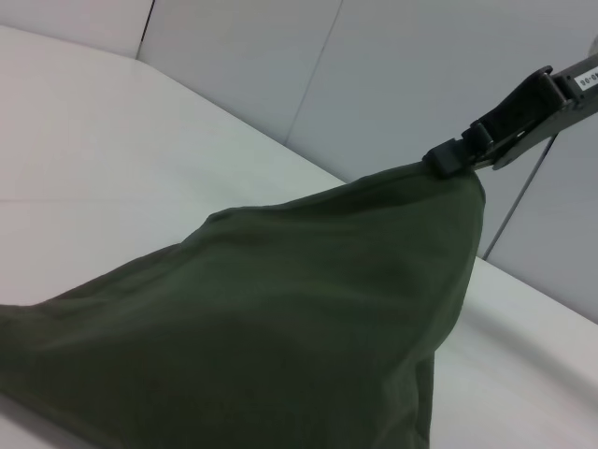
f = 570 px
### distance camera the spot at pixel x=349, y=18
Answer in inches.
around 34.7 in

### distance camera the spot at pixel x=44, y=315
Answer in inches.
around 11.4 in

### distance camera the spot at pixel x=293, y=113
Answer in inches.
around 37.5 in

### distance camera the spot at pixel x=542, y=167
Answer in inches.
around 29.5 in

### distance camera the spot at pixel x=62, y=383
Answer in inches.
around 10.0 in

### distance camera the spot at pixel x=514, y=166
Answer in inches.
around 30.2 in

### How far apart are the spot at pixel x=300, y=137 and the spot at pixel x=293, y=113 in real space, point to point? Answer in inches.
around 1.7 in

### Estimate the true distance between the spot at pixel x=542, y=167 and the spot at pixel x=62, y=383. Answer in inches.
around 26.4 in

